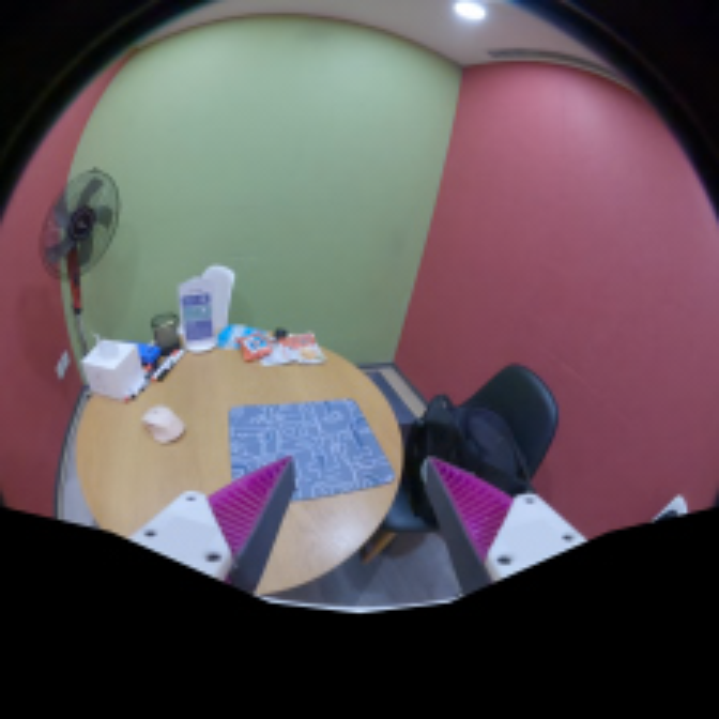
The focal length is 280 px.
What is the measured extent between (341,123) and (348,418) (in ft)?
4.949

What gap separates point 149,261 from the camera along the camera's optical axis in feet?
3.620

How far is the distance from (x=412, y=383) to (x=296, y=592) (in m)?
1.604

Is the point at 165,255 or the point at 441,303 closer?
the point at 165,255

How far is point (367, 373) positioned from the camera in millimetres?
2202

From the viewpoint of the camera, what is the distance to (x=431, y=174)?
1507mm

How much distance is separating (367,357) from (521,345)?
3.893 ft

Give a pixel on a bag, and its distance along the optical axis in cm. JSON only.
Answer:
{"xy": [483, 434], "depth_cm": 77.5}

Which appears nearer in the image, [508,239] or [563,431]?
[563,431]

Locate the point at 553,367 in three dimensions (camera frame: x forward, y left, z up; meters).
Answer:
(1.063, -0.886, -0.041)

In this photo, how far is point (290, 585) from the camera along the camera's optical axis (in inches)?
11.30

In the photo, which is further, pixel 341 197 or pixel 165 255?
pixel 341 197

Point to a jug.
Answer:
(213,303)

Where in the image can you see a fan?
(81, 226)

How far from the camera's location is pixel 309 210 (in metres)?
1.369

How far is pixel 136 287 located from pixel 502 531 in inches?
67.64

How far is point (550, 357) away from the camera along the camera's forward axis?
1.074m

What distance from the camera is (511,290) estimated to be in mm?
1243

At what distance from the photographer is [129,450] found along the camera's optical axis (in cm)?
38.7

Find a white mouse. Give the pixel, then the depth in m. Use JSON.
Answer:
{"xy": [162, 418], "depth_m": 0.441}

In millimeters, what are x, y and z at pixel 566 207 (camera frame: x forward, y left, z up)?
(855, -937, 688)

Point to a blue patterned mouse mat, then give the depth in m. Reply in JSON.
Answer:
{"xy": [312, 441], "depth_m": 0.546}

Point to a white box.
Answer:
(113,367)
